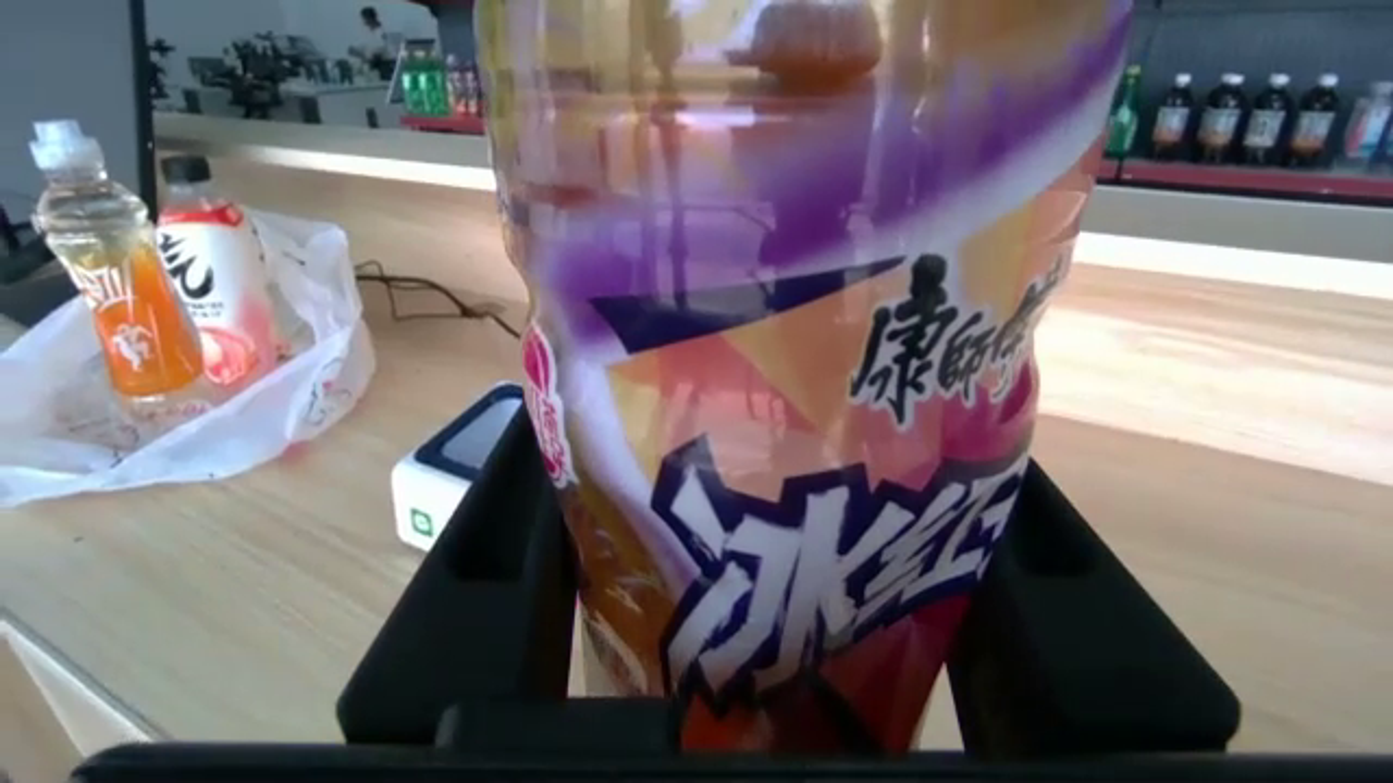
Operator: If you counted objects on each side of the photo's vertical midline, which side's count, left or right, would leave out the bag at pixel x=75, y=449?
Robot: right
Operator: Should a centred tool travel towards or away from the left side of the frame to grab the bag at pixel x=75, y=449?
Robot: towards
